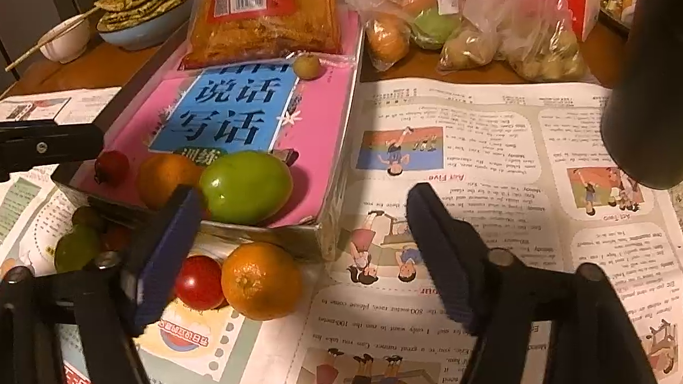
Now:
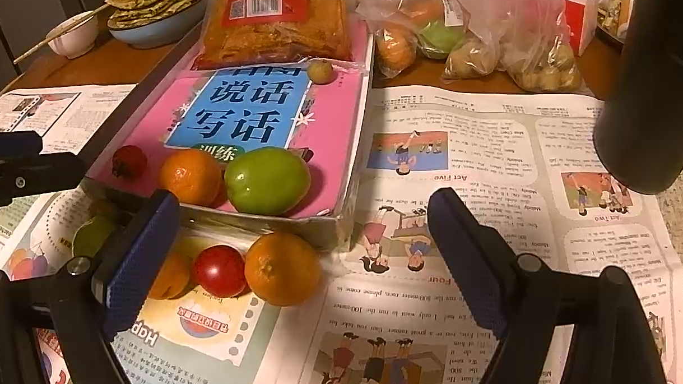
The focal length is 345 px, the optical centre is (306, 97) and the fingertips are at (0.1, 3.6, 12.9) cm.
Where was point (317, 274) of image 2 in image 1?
[299, 285]
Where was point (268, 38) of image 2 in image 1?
[254, 34]
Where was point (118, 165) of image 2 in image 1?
[100, 171]
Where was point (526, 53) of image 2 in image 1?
[526, 40]
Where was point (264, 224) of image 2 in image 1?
[241, 233]
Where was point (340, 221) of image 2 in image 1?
[321, 229]
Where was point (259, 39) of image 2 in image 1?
[244, 35]
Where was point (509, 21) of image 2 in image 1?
[506, 6]
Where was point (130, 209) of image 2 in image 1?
[113, 216]
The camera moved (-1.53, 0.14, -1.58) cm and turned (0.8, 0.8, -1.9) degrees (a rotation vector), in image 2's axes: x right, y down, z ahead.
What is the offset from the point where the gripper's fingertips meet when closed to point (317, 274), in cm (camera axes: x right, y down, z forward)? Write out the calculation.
Same point in image 1: (299, 285)
Lens distortion: too large to triangulate
Depth by eye ≈ 16.6 cm
Right of the camera ≈ 0.6 cm
Down from the camera ≈ 9.4 cm
Offset = (right, down, depth) - fingertips = (0.6, 9.4, 16.6) - (0.1, 3.6, 12.9) = (0.5, 5.8, 3.7) cm
Is that point where the fingertips would close? no
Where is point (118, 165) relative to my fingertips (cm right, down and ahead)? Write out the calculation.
Same point in image 1: (100, 171)
Lens distortion: too large to triangulate
Depth by eye ≈ 23.7 cm
Right of the camera ≈ -14.7 cm
Down from the camera ≈ 5.3 cm
Offset = (right, down, depth) - fingertips = (-14.7, 5.3, 23.7) - (0.1, 3.6, 12.9) = (-14.8, 1.7, 10.8) cm
Is that point where the fingertips would close? no
